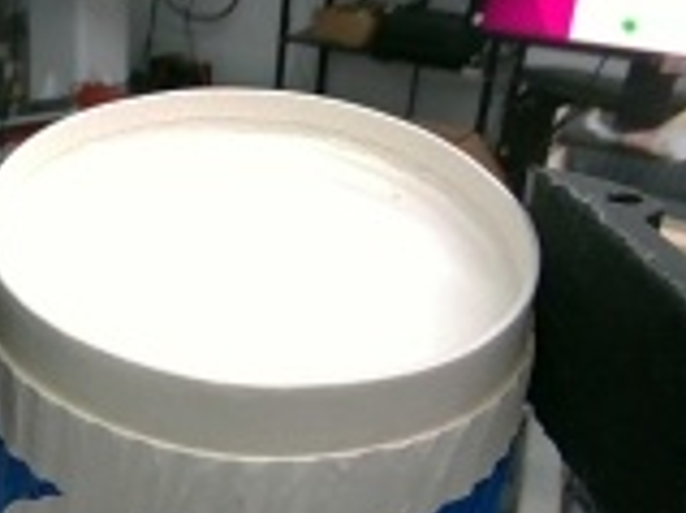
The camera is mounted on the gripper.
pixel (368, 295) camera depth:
9 centimetres
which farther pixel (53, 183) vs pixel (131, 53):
pixel (131, 53)
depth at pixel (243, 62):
360 centimetres
